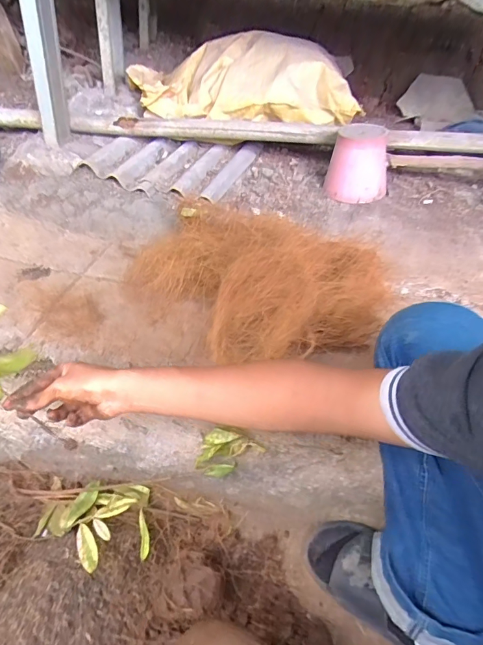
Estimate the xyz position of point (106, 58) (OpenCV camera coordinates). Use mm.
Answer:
(-384, -750, 1129)

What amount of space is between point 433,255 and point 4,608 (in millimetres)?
902

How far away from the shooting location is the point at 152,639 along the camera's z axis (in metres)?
0.48

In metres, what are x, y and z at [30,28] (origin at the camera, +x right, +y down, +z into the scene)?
(-0.455, -0.633, 0.854)

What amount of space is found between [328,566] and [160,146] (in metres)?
0.99

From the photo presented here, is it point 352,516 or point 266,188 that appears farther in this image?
point 266,188

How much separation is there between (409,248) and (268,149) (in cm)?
48.1

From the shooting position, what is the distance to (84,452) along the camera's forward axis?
25.47 inches

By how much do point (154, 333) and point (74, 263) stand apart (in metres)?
0.24

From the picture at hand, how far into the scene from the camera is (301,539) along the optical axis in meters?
0.59

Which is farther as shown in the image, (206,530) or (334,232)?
(334,232)

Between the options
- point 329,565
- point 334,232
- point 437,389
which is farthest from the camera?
point 334,232

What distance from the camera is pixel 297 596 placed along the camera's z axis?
0.55 m

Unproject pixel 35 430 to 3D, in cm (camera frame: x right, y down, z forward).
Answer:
(-32.5, 16.9, 62.5)

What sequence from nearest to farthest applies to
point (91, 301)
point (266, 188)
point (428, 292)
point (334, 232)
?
point (91, 301)
point (428, 292)
point (334, 232)
point (266, 188)

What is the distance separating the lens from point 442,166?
1019 mm

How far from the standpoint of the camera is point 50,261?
0.71 meters

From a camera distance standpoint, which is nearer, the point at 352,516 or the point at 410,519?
the point at 410,519

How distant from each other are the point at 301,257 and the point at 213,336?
0.17 metres

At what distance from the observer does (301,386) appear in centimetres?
38.2

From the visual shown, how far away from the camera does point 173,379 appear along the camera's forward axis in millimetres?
420

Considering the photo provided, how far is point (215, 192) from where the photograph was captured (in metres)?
0.93

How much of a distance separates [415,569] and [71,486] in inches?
19.27
